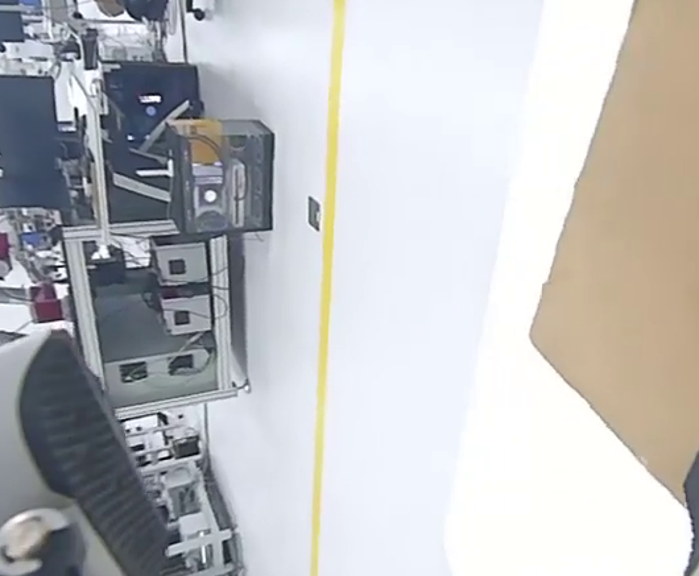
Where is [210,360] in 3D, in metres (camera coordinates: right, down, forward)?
(-0.802, 0.422, 3.706)

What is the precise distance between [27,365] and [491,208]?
144.1cm

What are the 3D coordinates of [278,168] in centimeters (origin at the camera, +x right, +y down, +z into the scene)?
(-30.1, -51.5, 282.6)

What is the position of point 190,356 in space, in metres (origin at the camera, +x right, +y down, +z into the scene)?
(-0.904, 0.394, 3.666)

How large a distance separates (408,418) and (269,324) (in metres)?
1.392

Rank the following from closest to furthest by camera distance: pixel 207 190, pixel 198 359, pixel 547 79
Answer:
pixel 547 79, pixel 207 190, pixel 198 359

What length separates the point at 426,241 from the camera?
176.2cm

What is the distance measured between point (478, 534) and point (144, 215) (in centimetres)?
289.1

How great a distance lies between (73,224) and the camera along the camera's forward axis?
314.8 cm

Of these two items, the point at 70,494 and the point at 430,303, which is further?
the point at 430,303

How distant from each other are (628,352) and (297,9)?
8.043 ft

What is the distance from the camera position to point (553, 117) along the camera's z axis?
453mm

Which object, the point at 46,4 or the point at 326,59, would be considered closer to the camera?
the point at 326,59

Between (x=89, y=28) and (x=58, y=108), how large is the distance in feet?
4.176

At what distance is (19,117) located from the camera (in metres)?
3.230

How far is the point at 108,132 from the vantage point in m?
3.184

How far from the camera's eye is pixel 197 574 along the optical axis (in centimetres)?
471.0

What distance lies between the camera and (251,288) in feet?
11.286

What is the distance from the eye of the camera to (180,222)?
295.4 centimetres

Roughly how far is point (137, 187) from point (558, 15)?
2.865 m

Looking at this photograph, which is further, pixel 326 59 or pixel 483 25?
pixel 326 59

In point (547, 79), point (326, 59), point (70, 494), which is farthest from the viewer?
point (326, 59)

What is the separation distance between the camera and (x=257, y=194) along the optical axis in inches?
115.59
